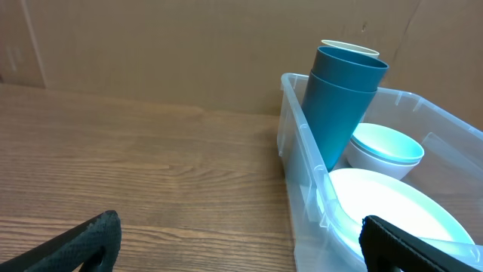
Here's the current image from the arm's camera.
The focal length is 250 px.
- Tool tip moves 100 mm along its heading. Still short of the container @ (x=447, y=176) afterwards?
= yes
- What's the horizontal offset of the light blue plate @ (x=376, y=138) from the tool tip in this view (millimeters)? Number only. Use signs: + is right.
= +234
- In which direction and by how much should the end effector translate sideways to align with the container @ (x=447, y=176) (millimeters)? Number only. Count right as positive.
= +331
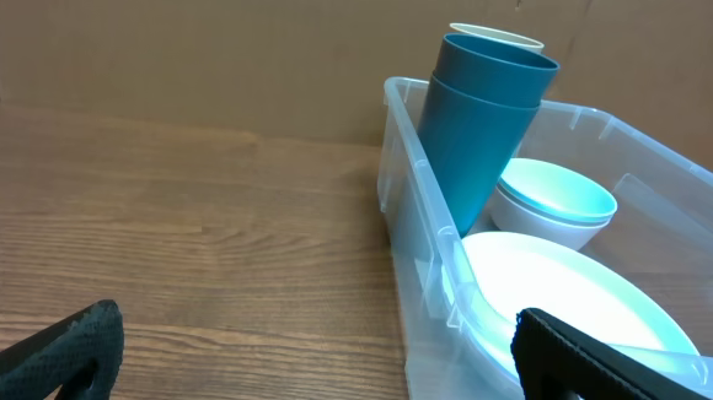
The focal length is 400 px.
- Tool tip moves 200 mm along its heading. Still short of the light blue plate @ (x=567, y=196) afterwards?
= yes
- What's the horizontal offset of the light blue plate @ (x=567, y=196) from the tool tip in this view (millimeters)? Number only. Positive means right.
= +257
- In which direction and by how much should the end effector translate sideways to align with the container @ (x=654, y=244) (millimeters)? Number only. Positive means right.
= +332
